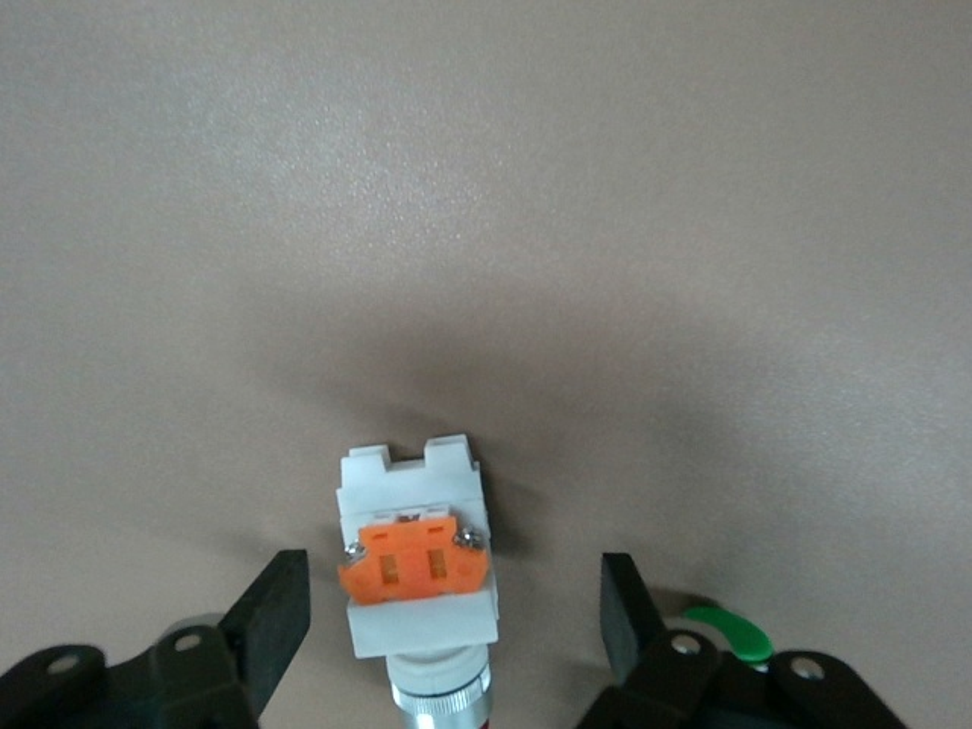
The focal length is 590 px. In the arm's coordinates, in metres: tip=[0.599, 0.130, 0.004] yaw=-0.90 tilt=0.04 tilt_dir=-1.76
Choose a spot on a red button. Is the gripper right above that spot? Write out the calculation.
Red button: at (418, 585)
Where the gripper would land: (453, 593)
Error right in the image ≈ -0.008 m
Error up in the image ≈ 0.010 m
Image right, in the arm's axes = (cos(yaw), sin(yaw)) = (cos(-0.90), sin(-0.90)) = (0.622, -0.783)
Image up, in the arm's axes = (-sin(yaw), cos(yaw)) = (0.783, 0.622)
Move = error right * image right + error up * image up = -0.008 * (0.622, -0.783) + 0.010 * (0.783, 0.622) = (0.003, 0.012) m
New position = tip + move = (0.599, 0.130) + (0.003, 0.012) = (0.602, 0.142) m
Distance to move = sqrt(0.003^2 + 0.012^2) = 0.012 m
Lined up (within 0.02 m)? 0.012 < 0.02, so yes
